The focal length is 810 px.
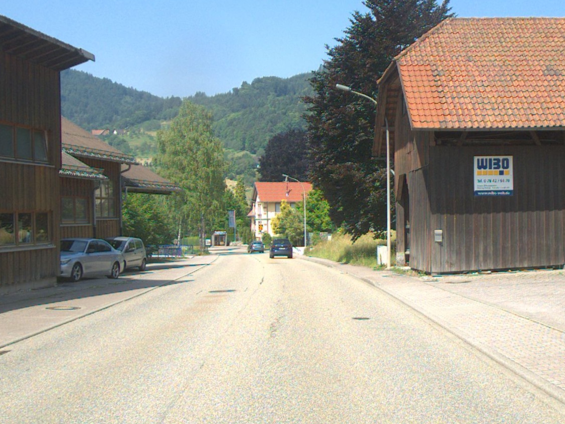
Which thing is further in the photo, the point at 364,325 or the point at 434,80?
the point at 434,80

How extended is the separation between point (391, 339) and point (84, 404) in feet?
18.3

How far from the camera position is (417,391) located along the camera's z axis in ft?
26.5

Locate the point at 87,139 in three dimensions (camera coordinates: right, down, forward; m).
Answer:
(-9.93, -3.49, 42.22)

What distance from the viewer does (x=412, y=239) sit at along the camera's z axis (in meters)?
30.3

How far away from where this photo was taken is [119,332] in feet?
45.2

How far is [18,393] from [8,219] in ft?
62.6

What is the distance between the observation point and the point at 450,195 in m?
26.6

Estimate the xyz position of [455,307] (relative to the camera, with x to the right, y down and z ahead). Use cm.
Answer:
(360, 189, 1669)

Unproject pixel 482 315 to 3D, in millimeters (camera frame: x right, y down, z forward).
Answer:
(3698, 1819, 14772)

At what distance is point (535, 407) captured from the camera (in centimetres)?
720

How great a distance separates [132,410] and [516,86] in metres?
22.4

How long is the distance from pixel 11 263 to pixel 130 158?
2026cm

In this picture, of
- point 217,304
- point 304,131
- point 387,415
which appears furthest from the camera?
point 304,131

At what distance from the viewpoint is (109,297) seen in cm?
2260

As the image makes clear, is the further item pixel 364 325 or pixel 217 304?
pixel 217 304

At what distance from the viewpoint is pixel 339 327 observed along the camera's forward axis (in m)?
13.8

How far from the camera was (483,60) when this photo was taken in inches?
1108

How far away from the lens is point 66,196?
32.5 m

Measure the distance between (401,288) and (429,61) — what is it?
8.80 meters

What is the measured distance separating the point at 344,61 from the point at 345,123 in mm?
3301

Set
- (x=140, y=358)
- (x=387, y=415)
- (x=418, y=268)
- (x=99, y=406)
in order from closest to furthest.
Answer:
(x=387, y=415) → (x=99, y=406) → (x=140, y=358) → (x=418, y=268)

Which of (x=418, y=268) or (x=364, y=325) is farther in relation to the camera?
(x=418, y=268)
